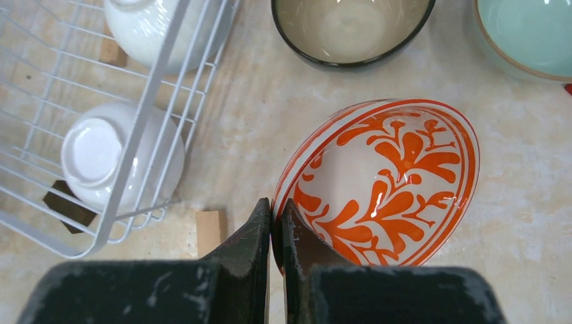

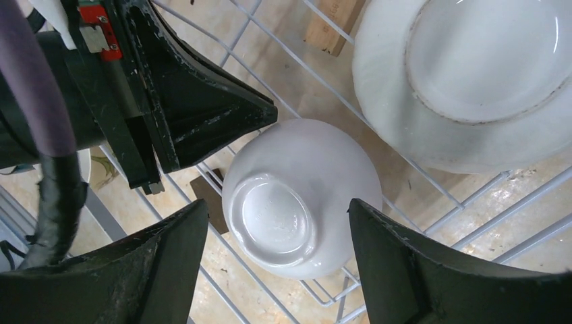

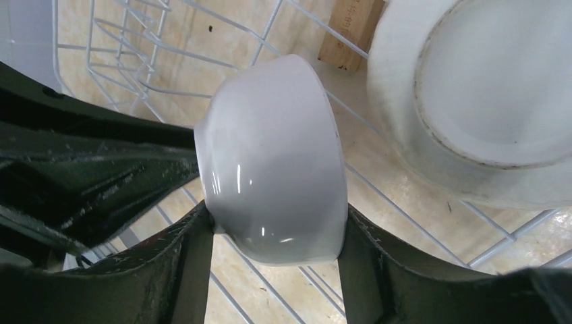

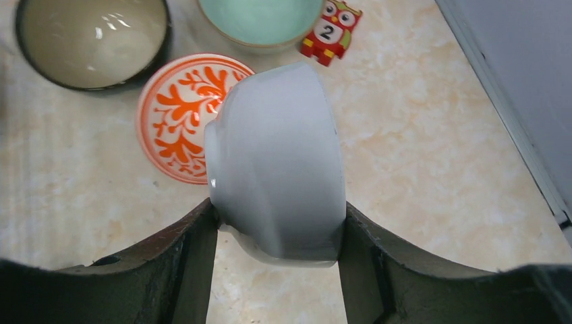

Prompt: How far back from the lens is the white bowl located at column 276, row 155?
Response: 0.108 meters

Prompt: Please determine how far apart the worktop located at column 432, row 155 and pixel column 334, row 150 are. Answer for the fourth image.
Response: 0.254 meters

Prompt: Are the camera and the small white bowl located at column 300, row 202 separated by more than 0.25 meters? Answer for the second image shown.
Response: no

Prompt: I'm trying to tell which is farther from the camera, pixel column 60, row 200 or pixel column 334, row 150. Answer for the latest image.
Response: pixel column 60, row 200

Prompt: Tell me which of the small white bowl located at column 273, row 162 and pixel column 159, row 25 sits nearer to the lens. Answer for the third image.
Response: the small white bowl located at column 273, row 162

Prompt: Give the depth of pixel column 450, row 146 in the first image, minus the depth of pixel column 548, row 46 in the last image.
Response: -0.147 meters

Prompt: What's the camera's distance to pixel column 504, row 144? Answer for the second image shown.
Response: 0.119 meters

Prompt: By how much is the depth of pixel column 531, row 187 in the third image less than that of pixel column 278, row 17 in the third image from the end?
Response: 0.132 meters

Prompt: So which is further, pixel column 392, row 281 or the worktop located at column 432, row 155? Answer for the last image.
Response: the worktop located at column 432, row 155

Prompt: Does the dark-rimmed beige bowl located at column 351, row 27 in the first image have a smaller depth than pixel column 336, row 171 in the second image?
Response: no

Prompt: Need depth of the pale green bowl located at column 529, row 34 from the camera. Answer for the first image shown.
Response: 0.231 meters

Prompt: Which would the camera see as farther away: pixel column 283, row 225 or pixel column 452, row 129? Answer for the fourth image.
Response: pixel column 452, row 129

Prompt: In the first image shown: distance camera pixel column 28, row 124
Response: 0.363 meters

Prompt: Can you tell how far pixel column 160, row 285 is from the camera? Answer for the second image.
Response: 0.089 meters

